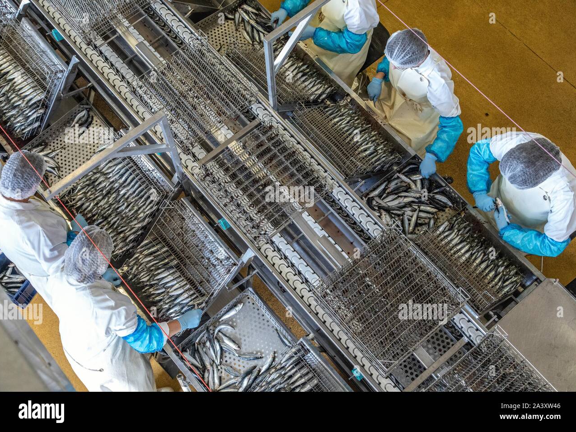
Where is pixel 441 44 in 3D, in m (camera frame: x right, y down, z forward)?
(1.95, -2.18, 6.16)

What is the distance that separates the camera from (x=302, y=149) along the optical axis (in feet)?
12.2

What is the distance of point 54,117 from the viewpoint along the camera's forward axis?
476cm

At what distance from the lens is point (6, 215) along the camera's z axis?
12.3ft

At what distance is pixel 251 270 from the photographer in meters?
4.11

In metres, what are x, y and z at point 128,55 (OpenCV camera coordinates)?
(-1.40, -1.41, 4.27)

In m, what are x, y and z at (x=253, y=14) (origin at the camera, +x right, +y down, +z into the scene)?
(-0.34, -2.02, 4.87)

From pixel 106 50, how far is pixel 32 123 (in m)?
1.08

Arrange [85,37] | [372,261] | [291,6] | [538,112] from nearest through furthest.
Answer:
[372,261]
[85,37]
[291,6]
[538,112]

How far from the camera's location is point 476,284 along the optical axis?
12.7 feet

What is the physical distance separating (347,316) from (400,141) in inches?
72.8

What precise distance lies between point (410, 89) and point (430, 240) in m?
1.48

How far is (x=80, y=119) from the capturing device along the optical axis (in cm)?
461

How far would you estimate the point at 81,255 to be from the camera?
131 inches

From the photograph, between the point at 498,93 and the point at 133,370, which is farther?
the point at 498,93

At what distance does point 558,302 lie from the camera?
146 inches

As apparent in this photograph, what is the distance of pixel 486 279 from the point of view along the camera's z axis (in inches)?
153

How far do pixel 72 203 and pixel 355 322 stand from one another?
2574mm

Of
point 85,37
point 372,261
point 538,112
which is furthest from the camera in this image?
point 538,112

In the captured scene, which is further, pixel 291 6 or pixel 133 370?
pixel 291 6

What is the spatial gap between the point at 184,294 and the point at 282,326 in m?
0.84

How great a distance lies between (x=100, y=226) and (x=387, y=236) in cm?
234

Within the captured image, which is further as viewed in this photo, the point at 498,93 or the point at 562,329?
the point at 498,93
